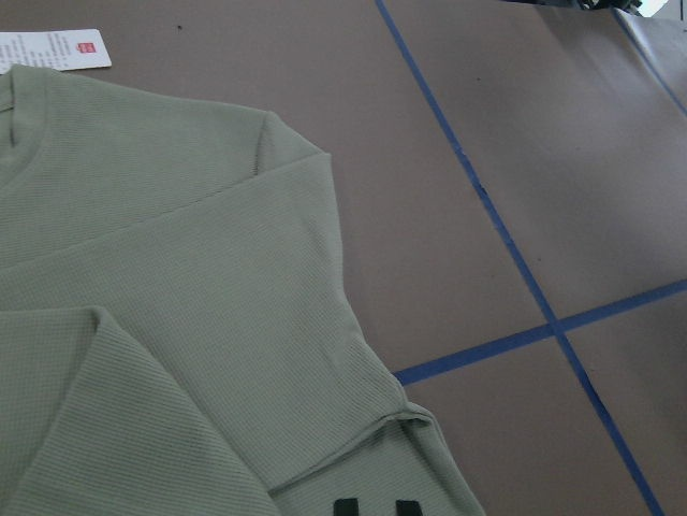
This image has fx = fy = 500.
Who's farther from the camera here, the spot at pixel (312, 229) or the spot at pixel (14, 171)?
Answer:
The spot at pixel (312, 229)
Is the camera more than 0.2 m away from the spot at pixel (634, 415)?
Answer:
Yes
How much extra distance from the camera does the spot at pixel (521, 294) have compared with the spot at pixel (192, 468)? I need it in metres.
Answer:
~0.157 m
